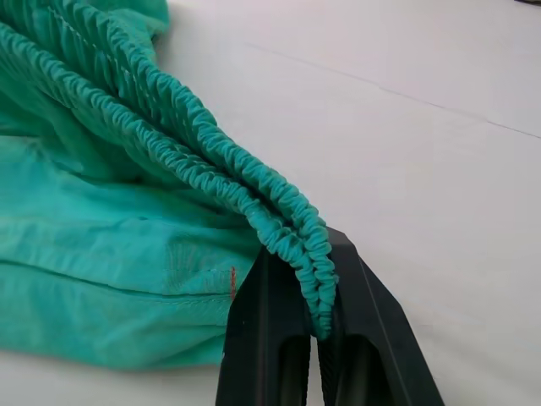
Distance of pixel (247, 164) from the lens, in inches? Somewhere near 2.8 inches.
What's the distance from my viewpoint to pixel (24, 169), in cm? It's about 14.5 centimetres away.
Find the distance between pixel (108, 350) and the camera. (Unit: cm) Pixel (108, 350) sits about 11.0 centimetres away.
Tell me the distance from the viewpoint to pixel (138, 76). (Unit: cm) That's 7.7 centimetres.
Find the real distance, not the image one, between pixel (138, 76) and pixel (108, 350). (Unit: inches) Roughly 3.5 inches in a straight line.
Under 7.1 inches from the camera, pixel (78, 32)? yes
